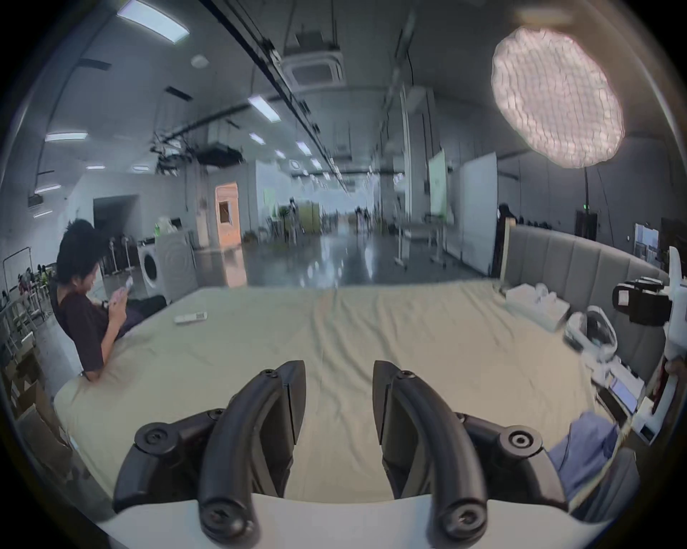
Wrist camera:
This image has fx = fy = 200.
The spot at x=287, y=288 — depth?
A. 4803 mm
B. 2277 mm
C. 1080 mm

C. 1080 mm

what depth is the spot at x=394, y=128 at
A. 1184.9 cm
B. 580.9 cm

B. 580.9 cm

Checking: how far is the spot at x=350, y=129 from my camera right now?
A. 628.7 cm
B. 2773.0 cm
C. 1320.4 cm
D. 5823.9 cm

A. 628.7 cm

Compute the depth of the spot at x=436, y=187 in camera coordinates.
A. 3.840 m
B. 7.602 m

A. 3.840 m

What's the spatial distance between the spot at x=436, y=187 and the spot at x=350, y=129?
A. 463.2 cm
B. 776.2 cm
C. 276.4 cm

A. 463.2 cm

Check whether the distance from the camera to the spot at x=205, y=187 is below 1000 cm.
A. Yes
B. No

A. Yes

